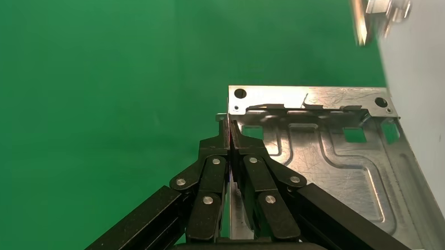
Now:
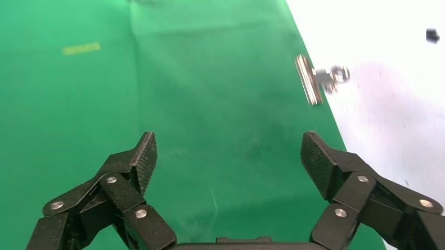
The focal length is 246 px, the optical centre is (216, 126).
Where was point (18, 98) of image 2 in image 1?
[36, 16]
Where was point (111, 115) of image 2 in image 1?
[130, 39]
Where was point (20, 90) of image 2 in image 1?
[37, 9]
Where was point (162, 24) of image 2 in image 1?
out of view
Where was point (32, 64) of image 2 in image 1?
out of view
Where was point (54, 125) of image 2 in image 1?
[75, 47]
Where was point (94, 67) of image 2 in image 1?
out of view
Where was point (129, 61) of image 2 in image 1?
out of view
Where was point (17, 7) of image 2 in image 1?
out of view
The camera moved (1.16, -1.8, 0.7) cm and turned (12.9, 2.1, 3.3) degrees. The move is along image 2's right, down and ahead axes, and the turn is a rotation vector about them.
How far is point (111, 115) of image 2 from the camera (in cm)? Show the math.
In image 1: (130, 39)
Lens distortion: small
Without the rotation = (130, 39) rotated by (-12.9, -2.1, -3.3) degrees = (121, 102)
Parallax in y = 102 - 115 = -13 px
Pixels from centre = 102 - 126 = -24 px
Depth = (focal length * move down - pixels from centre * move ahead) / parallax = (246 * (-1.8) - (-24) * 0.7) / (-13) = (-442.8 - (-16.8)) / (-13) = -426 / (-13) = 32.8 cm
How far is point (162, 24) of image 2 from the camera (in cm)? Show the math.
In image 1: out of view, so can't triangulate
Depth by eye: about 37.6 cm
